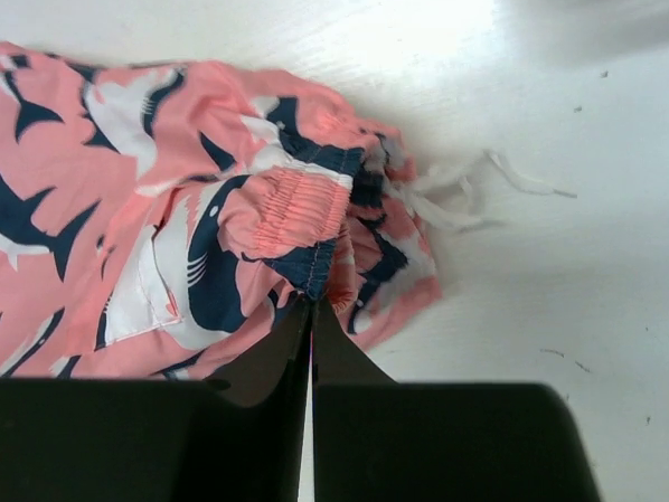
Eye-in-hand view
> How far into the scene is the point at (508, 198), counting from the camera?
About 29.0 centimeters.
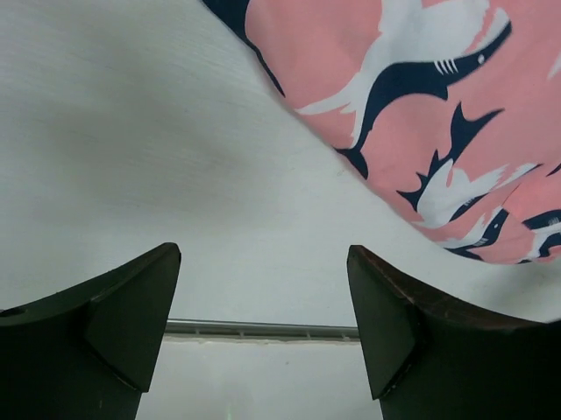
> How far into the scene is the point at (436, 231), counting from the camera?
About 30.3 centimeters.
